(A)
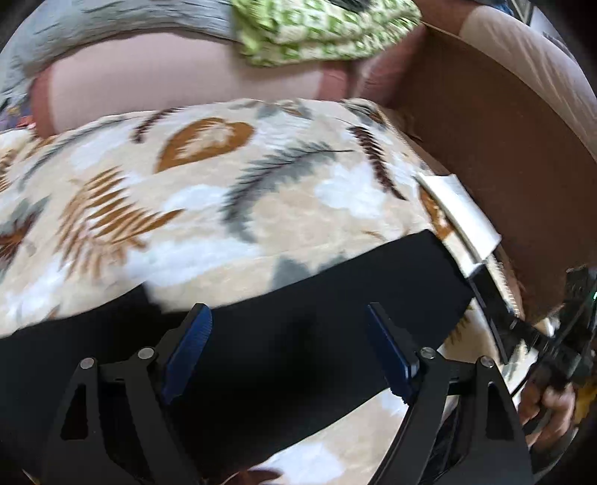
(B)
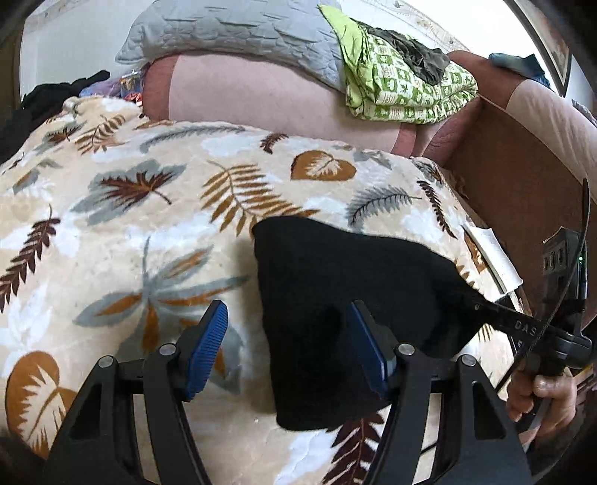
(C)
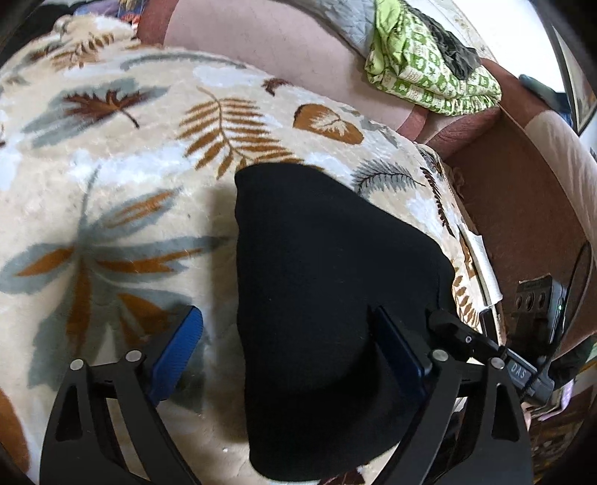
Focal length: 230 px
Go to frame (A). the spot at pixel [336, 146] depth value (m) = 0.34
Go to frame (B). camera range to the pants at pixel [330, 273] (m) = 0.16
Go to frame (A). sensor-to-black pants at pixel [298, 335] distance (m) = 0.16
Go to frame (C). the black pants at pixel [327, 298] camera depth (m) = 0.11
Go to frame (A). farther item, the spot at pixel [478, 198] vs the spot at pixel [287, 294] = spot at pixel [478, 198]
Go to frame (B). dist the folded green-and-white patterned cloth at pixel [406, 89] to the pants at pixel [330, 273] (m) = 0.52
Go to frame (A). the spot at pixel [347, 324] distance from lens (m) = 0.17
